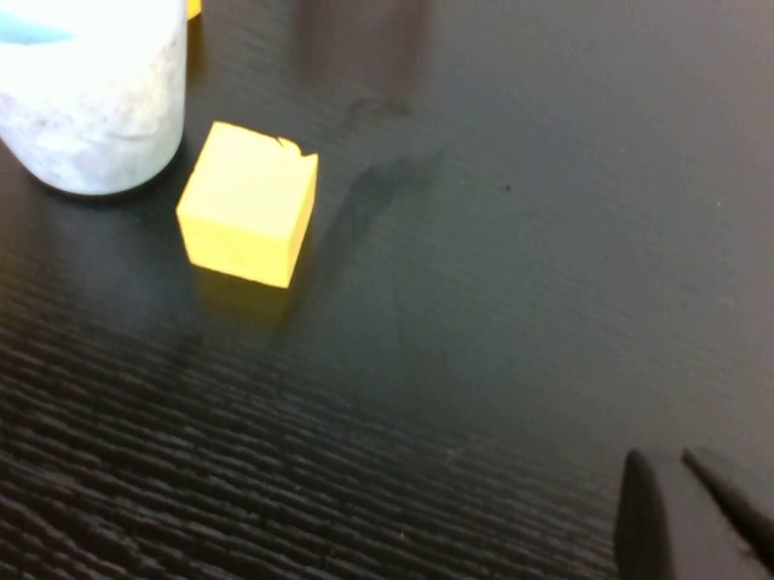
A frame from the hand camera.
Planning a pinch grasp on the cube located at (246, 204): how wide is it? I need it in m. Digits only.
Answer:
0.044
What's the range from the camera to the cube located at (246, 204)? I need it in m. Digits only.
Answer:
0.234
